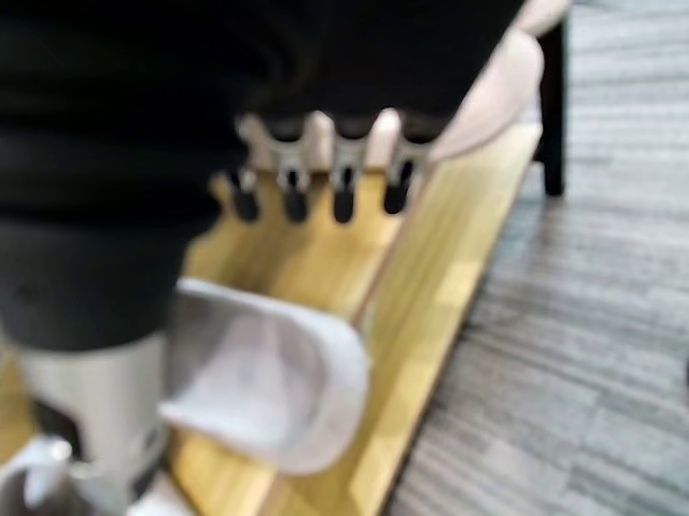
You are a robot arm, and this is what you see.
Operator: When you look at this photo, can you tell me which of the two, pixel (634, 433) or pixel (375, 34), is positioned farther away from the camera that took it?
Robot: pixel (634, 433)
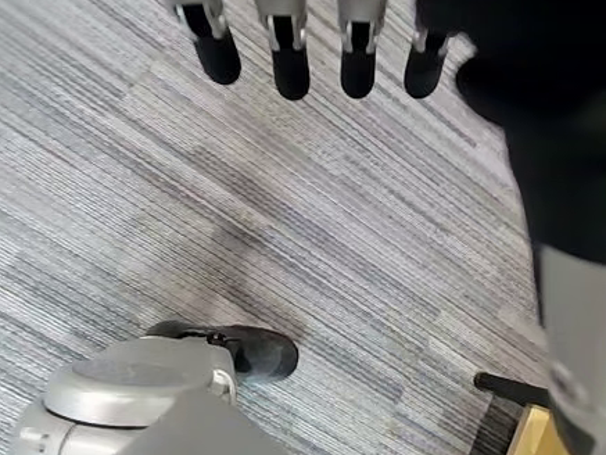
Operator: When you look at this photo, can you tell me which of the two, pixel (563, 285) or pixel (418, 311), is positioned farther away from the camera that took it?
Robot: pixel (418, 311)
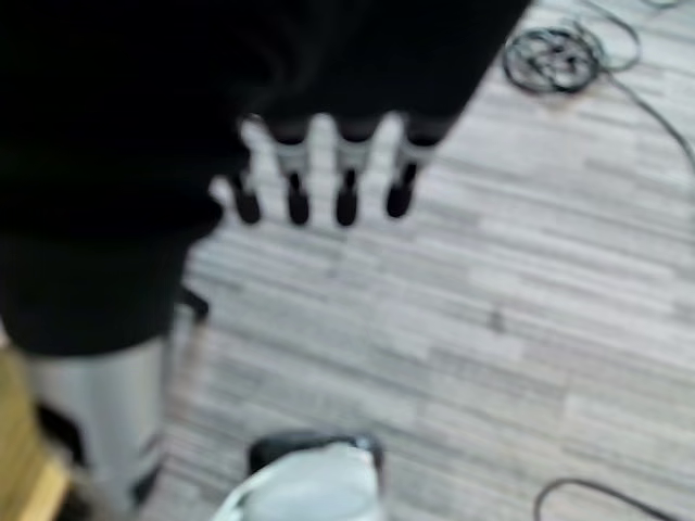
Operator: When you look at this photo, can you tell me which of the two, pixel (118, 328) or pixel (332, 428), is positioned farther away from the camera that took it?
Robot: pixel (332, 428)
